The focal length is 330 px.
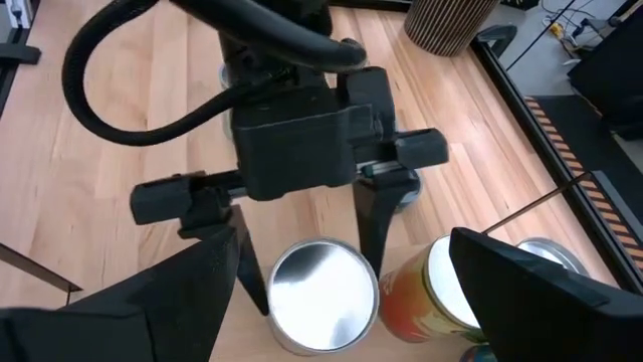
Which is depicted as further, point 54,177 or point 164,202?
point 54,177

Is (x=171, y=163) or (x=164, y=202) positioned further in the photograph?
(x=171, y=163)

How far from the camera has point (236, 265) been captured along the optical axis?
103 millimetres

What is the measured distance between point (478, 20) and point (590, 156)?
1.904 m

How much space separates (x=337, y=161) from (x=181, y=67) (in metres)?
0.414

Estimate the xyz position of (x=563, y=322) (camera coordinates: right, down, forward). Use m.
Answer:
(0.049, 0.028, 0.065)

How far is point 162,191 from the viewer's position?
17.3 centimetres

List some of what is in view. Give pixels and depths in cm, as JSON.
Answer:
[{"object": "held can", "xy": [322, 292], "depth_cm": 20.3}]

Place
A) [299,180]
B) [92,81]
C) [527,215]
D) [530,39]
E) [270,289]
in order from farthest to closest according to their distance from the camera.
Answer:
1. [530,39]
2. [527,215]
3. [92,81]
4. [270,289]
5. [299,180]

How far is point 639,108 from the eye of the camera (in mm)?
1936

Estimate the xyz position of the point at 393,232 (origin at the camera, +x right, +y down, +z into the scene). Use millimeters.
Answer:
(90, 59, 394)

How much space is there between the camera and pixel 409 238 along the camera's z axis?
39.5 centimetres

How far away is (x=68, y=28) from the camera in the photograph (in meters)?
0.451

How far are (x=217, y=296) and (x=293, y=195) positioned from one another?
304 millimetres

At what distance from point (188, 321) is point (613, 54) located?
283.1 centimetres

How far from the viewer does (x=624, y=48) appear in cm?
196.7

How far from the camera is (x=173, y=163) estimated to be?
0.379 meters

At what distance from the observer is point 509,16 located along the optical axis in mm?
2620
